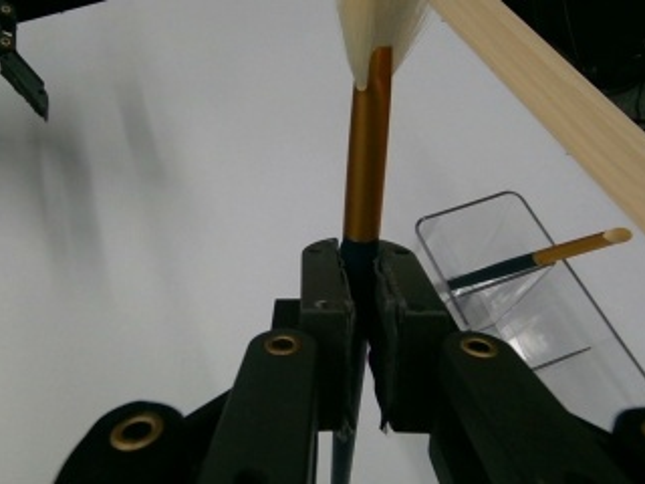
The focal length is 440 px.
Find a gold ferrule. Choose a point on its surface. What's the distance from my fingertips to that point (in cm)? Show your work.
Where the fingertips would meet: pixel (344, 267), depth ≈ 11.2 cm
Gold ferrule: pixel (371, 99), depth ≈ 8.2 cm
Ahead = object depth − fingertip depth = 8.2 − 11.2 = -3.0 cm
Right of the fingertips ≈ 0.3 cm
Down from the fingertips ≈ -3.3 cm
Total distance = √(ahead² + right² + down²) = √((-3.0)² + 0.3² + (-3.3)²) = 4.5 cm
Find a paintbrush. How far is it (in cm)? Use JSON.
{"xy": [517, 267], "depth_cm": 22.2}
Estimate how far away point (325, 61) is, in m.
0.438
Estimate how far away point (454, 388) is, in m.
0.065
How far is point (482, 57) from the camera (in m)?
0.462
